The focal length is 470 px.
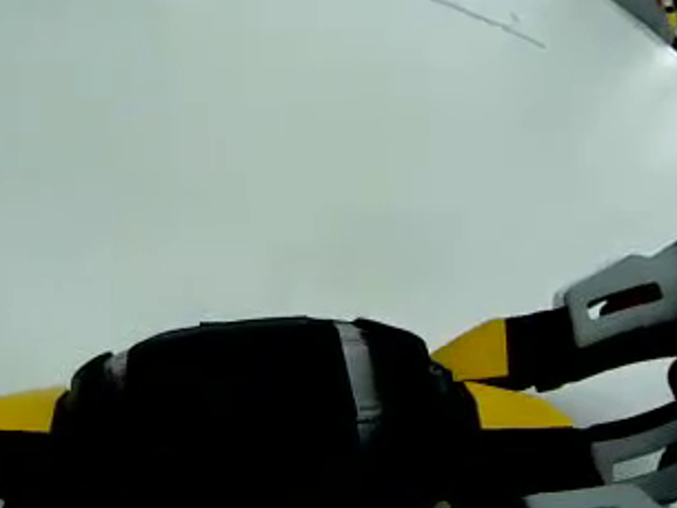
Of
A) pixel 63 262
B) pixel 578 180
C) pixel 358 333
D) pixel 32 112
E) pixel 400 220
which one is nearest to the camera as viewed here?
pixel 358 333

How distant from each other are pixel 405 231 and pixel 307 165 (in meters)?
0.058

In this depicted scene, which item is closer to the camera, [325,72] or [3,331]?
[3,331]

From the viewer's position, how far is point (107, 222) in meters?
0.167

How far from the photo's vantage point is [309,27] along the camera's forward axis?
28.9cm

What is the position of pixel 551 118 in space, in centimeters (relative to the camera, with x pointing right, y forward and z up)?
(19.1, 37.1, 11.1)

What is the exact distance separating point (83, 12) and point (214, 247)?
170 millimetres

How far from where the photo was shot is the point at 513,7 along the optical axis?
514 millimetres

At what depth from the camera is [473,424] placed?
3.52 inches

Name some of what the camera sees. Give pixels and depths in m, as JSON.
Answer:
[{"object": "case", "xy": [247, 446], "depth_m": 0.068}]

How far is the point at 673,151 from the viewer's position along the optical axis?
0.524 metres

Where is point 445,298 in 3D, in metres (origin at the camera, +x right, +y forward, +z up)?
(0.050, 0.217, -0.022)

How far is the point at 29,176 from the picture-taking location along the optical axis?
16.0 cm

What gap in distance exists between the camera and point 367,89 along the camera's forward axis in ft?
0.904

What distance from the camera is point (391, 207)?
9.16 inches

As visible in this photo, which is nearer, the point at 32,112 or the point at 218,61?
the point at 32,112

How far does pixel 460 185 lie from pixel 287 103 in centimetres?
10.9

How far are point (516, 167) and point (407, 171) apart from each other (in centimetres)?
9.9
